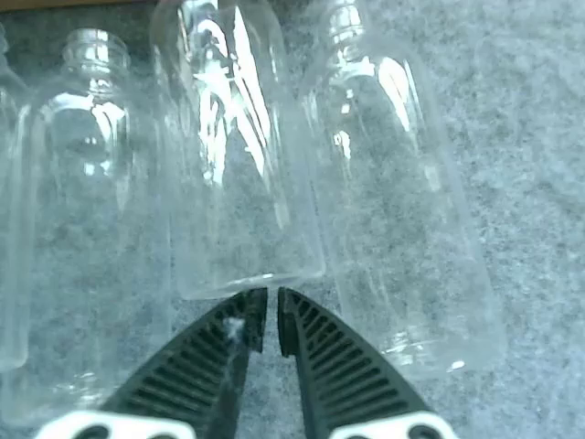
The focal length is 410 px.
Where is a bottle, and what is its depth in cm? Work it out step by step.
Position in the image: (244, 230)
Edges: (165, 151), (306, 135)
Span in the image = √((306 - 165)² + (151 - 135)²) = 142 px
True span ≈ 5.1 cm
Depth = focal length · true span / span in the image = 410 · 5.1 / 142 = 14.7 cm
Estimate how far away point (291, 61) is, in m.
0.154
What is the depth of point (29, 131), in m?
0.148
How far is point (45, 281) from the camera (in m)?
0.139
